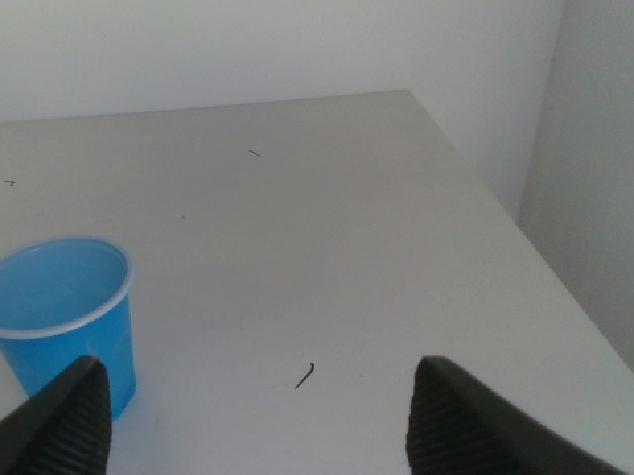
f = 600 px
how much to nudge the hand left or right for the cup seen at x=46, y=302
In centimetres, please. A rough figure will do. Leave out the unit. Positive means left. +10
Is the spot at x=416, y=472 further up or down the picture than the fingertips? down
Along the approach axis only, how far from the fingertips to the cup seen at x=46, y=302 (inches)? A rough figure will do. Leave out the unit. 6
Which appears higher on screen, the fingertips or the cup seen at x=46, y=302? the cup seen at x=46, y=302
